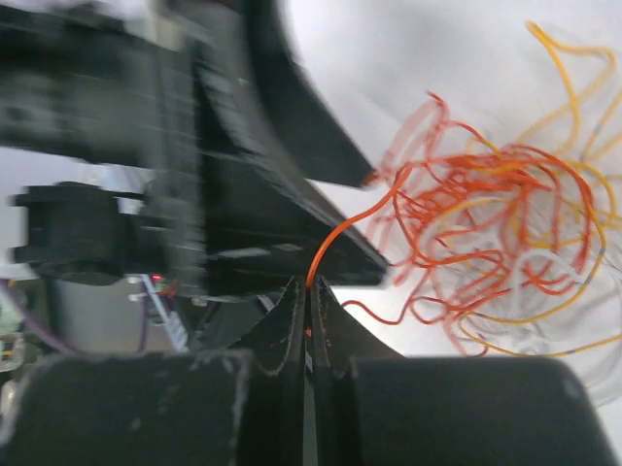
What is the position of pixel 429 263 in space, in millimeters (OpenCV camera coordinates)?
(77, 17, 249)

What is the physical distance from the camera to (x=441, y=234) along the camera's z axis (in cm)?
24.5

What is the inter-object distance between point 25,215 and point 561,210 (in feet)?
1.268

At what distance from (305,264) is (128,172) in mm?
470

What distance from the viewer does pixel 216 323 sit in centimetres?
37.5

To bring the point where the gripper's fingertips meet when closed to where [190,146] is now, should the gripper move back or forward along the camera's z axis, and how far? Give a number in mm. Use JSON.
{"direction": "back", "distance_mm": 38}

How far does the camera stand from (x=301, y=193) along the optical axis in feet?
0.425

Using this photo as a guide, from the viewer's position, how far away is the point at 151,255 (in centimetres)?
38.0

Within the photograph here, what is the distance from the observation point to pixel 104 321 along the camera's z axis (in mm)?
543

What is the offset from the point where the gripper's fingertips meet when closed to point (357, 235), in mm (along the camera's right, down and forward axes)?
(19, -19, 2)

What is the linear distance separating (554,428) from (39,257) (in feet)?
1.192

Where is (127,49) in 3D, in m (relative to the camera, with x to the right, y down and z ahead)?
(-0.057, -0.058, 0.116)

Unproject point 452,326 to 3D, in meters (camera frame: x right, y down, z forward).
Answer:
(0.088, 0.055, 0.236)

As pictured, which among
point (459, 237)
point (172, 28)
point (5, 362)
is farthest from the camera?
point (5, 362)

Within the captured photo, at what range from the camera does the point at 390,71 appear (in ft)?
0.919

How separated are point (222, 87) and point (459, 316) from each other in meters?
0.197

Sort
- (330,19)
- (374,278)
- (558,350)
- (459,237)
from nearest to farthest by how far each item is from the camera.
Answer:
(374,278)
(558,350)
(459,237)
(330,19)

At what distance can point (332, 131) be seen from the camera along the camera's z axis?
21.3 centimetres

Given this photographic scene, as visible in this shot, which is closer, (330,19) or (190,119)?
(190,119)

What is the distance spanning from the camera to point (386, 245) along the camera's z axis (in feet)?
0.885

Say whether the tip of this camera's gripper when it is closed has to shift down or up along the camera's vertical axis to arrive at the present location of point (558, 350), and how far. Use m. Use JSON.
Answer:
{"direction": "down", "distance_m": 0.043}

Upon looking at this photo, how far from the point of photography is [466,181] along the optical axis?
9.35 inches

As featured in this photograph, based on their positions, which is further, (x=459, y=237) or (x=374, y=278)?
(x=459, y=237)

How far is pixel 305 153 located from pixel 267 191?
0.303 ft

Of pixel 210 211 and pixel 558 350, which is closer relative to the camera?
pixel 210 211

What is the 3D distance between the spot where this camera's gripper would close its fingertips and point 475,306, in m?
0.130

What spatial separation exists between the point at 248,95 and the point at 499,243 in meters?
0.178
